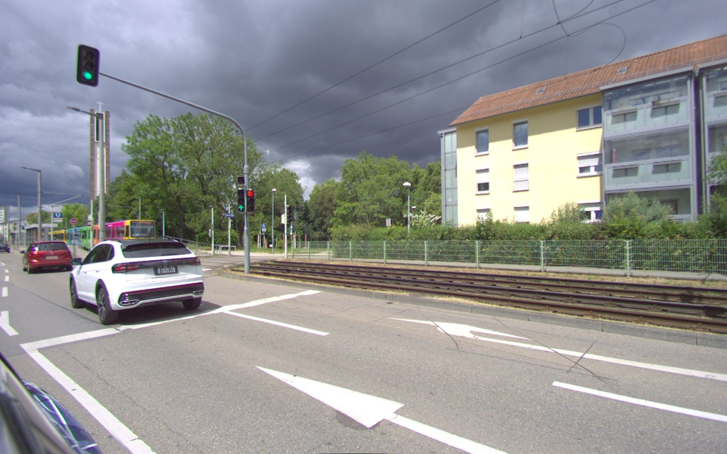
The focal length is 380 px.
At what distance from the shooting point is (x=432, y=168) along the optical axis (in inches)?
3025

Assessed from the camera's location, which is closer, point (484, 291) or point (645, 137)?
point (484, 291)

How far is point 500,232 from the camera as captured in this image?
16.8m

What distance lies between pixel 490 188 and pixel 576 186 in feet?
27.7

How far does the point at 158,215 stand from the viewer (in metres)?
49.8

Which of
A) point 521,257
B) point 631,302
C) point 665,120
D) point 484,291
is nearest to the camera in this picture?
point 631,302

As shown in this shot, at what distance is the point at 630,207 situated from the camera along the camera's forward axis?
15.8 m

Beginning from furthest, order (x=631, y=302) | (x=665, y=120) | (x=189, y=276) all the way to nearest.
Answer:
(x=665, y=120) > (x=631, y=302) > (x=189, y=276)

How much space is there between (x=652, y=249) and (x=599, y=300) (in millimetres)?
6934

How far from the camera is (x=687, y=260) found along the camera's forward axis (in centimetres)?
1224

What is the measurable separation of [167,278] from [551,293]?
8.14 m

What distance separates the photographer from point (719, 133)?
17.6 metres

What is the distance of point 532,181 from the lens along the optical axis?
76.1 feet

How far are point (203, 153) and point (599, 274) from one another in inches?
1774

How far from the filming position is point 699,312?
7.05 metres

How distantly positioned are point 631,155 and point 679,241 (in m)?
9.43

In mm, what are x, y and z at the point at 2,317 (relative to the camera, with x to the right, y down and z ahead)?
(-7243, 1826, 7703)

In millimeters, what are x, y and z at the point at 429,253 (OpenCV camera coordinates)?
(3175, 1202, 16812)

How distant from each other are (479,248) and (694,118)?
1184 cm

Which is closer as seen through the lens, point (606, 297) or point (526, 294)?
point (606, 297)

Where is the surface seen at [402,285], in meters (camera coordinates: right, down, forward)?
(1.42, 1.83, 11.98)

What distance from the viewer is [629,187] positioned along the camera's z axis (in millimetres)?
18400

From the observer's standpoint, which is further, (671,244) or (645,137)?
(645,137)
